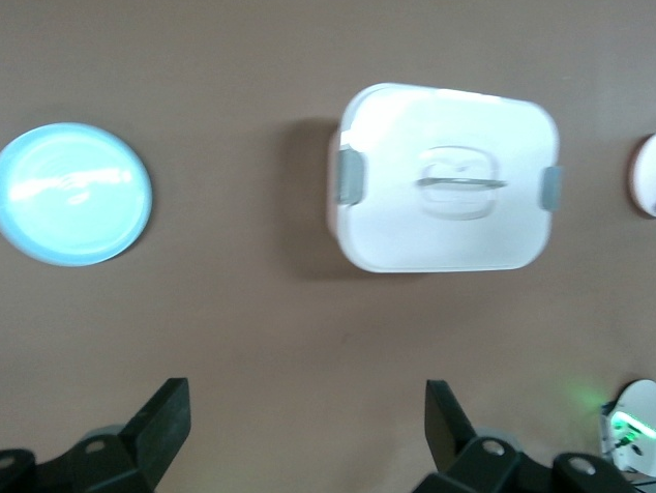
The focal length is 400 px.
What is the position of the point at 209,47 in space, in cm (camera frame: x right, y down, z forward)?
(-16.9, -28.4, 57.2)

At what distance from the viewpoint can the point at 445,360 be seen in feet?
2.46

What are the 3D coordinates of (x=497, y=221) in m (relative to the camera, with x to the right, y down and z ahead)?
(0.239, -0.036, 0.564)

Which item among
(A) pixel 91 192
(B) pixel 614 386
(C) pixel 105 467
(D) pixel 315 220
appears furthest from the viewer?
(B) pixel 614 386

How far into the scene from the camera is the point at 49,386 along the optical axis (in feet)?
1.85

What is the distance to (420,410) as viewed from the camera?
747mm

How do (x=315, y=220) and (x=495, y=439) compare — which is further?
(x=315, y=220)

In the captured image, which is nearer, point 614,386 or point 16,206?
point 16,206

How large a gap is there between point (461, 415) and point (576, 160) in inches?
32.61

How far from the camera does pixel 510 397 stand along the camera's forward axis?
80.6 cm

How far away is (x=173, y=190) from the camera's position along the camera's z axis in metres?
0.58

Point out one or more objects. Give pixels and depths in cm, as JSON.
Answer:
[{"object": "box", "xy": [445, 178], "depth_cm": 53.1}]

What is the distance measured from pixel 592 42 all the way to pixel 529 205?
17.03 inches

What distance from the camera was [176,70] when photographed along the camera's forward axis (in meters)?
0.56

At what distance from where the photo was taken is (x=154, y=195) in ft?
1.88

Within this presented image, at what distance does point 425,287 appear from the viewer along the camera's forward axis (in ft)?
2.35

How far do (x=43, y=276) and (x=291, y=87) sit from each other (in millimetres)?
440

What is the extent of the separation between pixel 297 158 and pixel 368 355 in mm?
357
